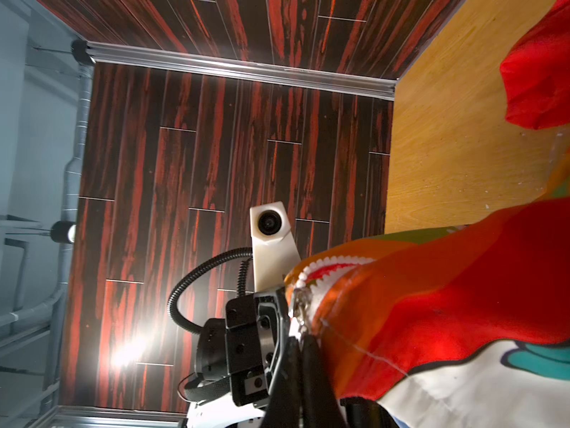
What's the range from the camera to pixel (180,162)?
30.6in
I need to know which of pixel (195,87) and pixel (270,36) is farther from the camera.
pixel (195,87)
Which is the more faraway one, pixel (217,240) or pixel (217,384)?
pixel (217,240)
